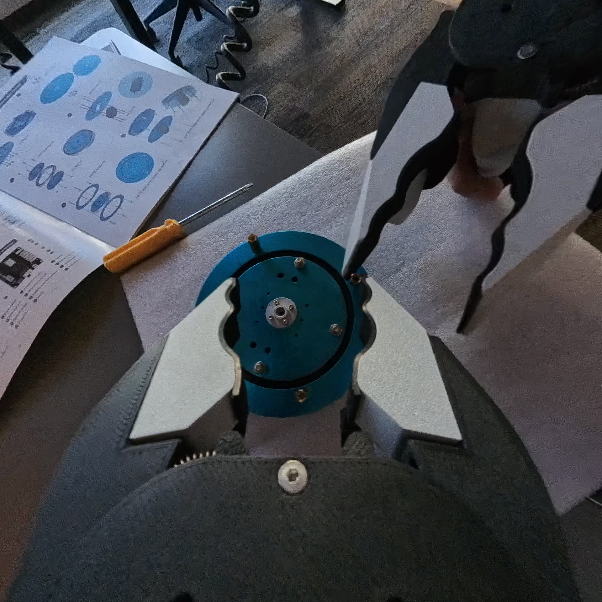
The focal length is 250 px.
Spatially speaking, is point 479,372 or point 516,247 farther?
point 479,372

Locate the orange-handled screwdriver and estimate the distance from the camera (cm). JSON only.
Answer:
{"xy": [143, 244], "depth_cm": 21.1}

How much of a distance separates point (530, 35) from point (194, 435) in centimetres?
18.7

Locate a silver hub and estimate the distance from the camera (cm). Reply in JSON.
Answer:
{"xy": [281, 312], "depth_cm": 16.0}

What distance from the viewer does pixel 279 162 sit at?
23.6cm

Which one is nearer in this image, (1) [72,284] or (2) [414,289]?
(2) [414,289]

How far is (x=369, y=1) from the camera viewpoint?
4.659 feet

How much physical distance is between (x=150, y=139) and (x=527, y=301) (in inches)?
14.38

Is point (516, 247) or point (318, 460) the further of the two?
point (516, 247)

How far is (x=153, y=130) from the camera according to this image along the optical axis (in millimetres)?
270

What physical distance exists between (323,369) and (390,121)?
0.452 feet

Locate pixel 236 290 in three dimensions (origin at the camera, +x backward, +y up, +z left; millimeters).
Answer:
(-125, 5, 32)

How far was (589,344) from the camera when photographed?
6.02 inches

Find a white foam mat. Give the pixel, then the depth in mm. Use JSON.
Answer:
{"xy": [527, 382], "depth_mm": 151}

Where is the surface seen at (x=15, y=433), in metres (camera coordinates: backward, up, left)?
(-0.188, -0.099, 0.213)

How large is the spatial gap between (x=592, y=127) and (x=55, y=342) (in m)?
0.344

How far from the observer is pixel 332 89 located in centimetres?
125.3

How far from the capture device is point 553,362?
6.00 inches

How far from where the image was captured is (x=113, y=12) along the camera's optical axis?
175.0cm

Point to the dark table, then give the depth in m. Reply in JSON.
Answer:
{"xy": [244, 146], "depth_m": 0.249}

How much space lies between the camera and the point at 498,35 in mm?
106

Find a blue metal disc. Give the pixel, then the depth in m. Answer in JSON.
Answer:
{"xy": [293, 345], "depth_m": 0.153}
